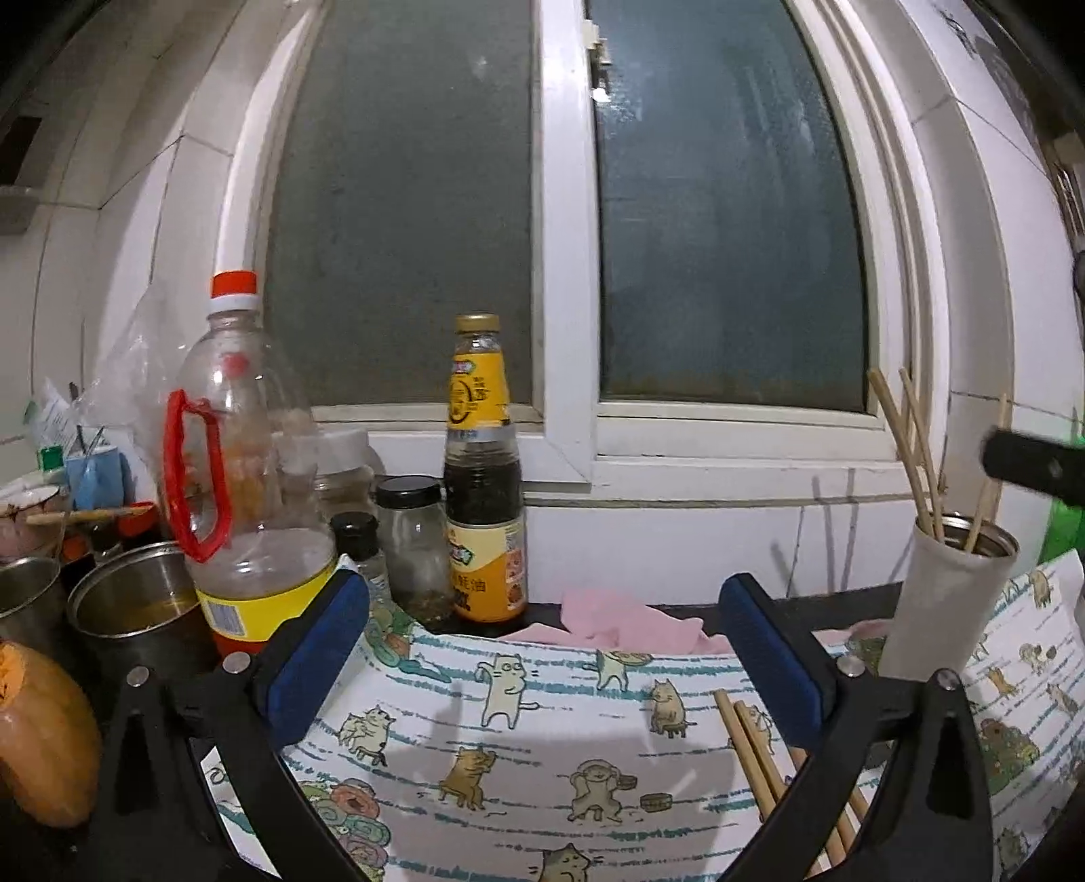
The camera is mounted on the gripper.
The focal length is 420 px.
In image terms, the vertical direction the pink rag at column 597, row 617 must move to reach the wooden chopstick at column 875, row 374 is up.
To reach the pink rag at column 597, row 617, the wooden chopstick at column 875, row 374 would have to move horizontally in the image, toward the left.
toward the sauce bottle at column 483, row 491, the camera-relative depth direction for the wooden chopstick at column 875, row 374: farther
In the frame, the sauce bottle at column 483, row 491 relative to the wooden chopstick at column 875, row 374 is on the left.
